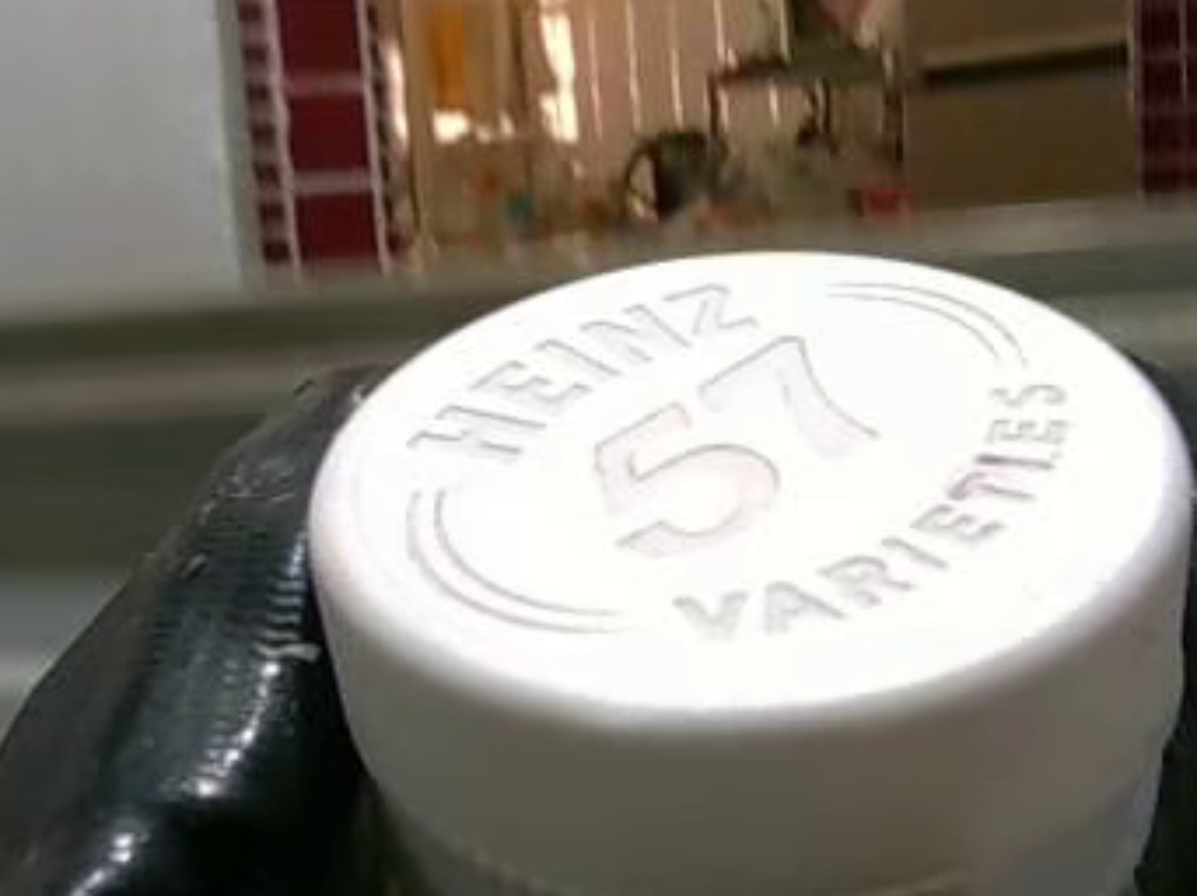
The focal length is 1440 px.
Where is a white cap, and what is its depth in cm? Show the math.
Position in the image: (750, 582)
Edge pixels: (337, 666), (1177, 666)
Size in pixels = 1177 - 337 = 840 px
Physical size ≈ 3.6 cm
Distance = focal length · physical size / size in pixels = 1440 · 3.6 / 840 = 6.2 cm
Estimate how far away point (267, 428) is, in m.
0.079
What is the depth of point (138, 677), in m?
0.063
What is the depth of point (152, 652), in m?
0.064
